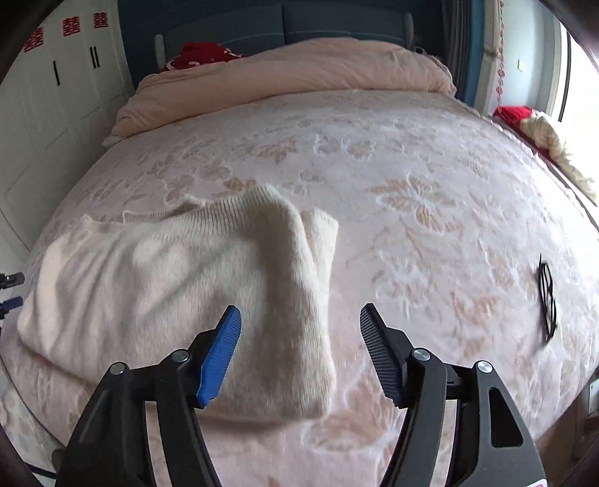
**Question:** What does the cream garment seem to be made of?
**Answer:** Soft, fuzzy knit fabric

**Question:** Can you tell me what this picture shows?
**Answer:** Black gripper jaws reach over a bed with a pale pink floral cover, where a cream knit garment and a pair of dark-framed glasses lie, with a pink duvet bunched up near the headboard.

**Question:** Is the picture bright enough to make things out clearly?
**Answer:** Yes, the scene is well lit, with bright light coming from the right side.

**Question:** Depth order question: does the folded pink duvet at (285, 75) come after the bed at (431, 225) going away from the camera? (yes/no)
**Answer:** Yes

**Question:** How far apart, point to point, are the cream knit sweater at (180, 274) and the folded pink duvet at (285, 75) in mm? Use a full sentence.
**Answer:** The cream knit sweater at (180, 274) and the folded pink duvet at (285, 75) are 898 millimeters apart.

**Question:** how far between pixel (449, 423) and the bed at (431, 225)
Answer in mm. Use a full sentence.
**Answer:** The Euclidean distance from pixel (449, 423) to the bed at (431, 225) measures 241 millimeters.

**Question:** Which is the far one, the cream knit sweater at (180, 274) or pixel (259, 67)? Use a full sentence.
**Answer:** Comparing the cream knit sweater at (180, 274) with pixel (259, 67), the object at greater depth is pixel (259, 67).

